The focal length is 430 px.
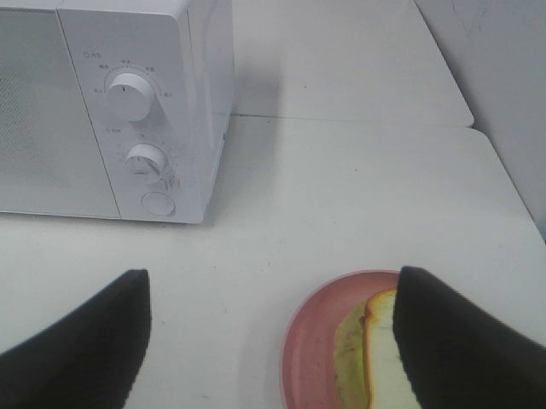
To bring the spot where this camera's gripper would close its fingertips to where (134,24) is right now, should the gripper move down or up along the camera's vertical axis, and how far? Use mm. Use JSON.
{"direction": "up", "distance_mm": 156}

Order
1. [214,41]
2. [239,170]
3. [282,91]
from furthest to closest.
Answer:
[282,91] > [239,170] > [214,41]

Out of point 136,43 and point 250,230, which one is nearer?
point 136,43

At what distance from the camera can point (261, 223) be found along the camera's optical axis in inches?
20.01

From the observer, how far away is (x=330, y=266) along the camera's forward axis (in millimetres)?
467

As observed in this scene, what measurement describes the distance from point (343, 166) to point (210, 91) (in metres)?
0.220

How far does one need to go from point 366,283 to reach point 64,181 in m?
0.328

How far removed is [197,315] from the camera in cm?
41.9

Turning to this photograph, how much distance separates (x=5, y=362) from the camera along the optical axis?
0.074 m

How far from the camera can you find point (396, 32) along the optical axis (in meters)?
0.900

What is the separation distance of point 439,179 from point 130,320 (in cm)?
54.2

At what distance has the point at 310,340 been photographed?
0.394m

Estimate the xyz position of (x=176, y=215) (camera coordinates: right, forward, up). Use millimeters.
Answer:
(-107, 473, -30)

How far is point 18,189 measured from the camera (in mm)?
461

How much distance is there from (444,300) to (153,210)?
409 millimetres

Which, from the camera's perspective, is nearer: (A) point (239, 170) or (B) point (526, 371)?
(B) point (526, 371)

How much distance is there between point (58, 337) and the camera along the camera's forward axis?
8.1cm

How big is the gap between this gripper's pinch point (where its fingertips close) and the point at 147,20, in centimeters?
27.6

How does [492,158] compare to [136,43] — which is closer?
[136,43]

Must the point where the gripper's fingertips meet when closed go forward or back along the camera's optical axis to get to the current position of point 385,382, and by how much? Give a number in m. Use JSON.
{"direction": "forward", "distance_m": 0.205}

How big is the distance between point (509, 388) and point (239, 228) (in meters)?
0.438

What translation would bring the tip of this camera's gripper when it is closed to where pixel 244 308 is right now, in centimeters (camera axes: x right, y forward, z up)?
(-2.8, 30.6, -8.8)

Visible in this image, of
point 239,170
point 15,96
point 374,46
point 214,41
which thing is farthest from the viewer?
point 374,46

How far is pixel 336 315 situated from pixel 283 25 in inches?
27.08

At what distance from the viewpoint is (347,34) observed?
0.890 meters

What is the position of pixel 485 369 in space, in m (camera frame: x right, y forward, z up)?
(0.038, 0.077, -0.033)

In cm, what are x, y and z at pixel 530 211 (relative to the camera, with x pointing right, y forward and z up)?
(32.6, 54.5, -3.0)
